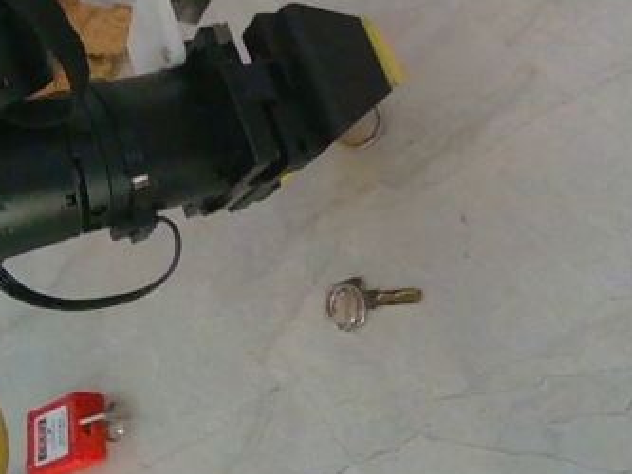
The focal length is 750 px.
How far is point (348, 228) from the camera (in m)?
0.381
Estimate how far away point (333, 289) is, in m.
0.374
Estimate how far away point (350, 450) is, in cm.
34.1
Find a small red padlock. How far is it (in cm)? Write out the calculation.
Position in the image: (71, 429)
Endpoints: (27, 451), (117, 415)
Apparent span = sqrt((117 - 27)^2 + (451 - 415)^2) = 97 px
Physical span ≈ 5.7 cm
Depth = focal length * physical span / apparent span = 750 * 5.7 / 97 = 44.1 cm
